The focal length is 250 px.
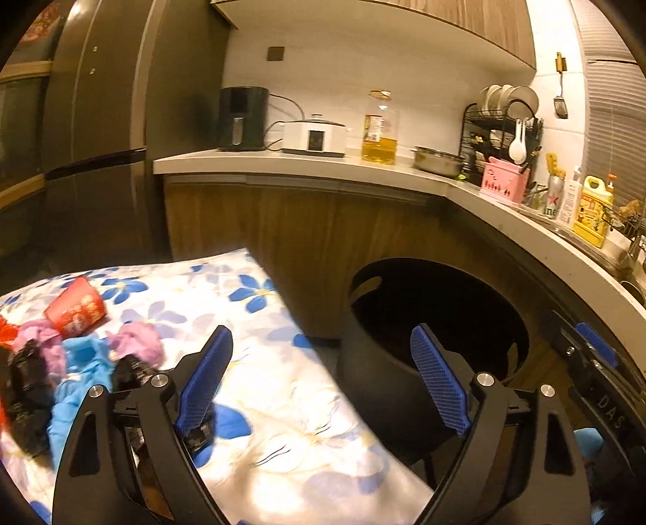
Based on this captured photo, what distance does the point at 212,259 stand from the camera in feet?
1.57

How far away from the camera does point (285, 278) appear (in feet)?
2.90

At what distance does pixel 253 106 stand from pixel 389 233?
77.7 centimetres

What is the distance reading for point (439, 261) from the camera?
2.527 ft

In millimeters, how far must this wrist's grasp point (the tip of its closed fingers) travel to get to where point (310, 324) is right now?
887

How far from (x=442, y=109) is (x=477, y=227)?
2.979ft

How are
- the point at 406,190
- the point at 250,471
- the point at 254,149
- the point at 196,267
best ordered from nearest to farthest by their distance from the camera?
the point at 250,471
the point at 196,267
the point at 406,190
the point at 254,149

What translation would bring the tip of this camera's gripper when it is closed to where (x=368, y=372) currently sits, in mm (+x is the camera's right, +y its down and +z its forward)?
(41, 59, 70)

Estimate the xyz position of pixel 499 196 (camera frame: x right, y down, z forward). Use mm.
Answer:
(571, -218, 629)

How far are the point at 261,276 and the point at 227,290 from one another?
7.5 centimetres

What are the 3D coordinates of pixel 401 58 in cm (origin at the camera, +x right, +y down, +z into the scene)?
(42.2, -107.6, 92.1)

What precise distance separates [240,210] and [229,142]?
14.58 inches

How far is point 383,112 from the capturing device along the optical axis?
0.89m

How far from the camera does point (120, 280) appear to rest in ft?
1.09

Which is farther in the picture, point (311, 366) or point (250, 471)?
point (311, 366)

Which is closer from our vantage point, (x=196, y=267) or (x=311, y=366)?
(x=311, y=366)

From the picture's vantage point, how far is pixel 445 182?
26.94 inches

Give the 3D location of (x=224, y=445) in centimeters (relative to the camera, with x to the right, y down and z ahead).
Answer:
(-7.9, 14.7, 15.3)

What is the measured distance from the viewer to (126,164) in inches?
21.73

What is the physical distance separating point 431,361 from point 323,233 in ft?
2.38

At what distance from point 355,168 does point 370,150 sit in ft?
1.22

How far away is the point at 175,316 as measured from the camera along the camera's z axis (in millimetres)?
288

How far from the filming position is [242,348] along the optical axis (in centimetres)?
26.5

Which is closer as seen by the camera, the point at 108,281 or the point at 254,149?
the point at 108,281

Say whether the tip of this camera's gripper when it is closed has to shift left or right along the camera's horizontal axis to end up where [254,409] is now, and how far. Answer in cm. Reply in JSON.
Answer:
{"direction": "left", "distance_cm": 6.0}

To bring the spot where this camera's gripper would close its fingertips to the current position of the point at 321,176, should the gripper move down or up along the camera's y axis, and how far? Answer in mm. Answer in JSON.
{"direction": "up", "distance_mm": 294}

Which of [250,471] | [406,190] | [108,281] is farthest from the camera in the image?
[406,190]
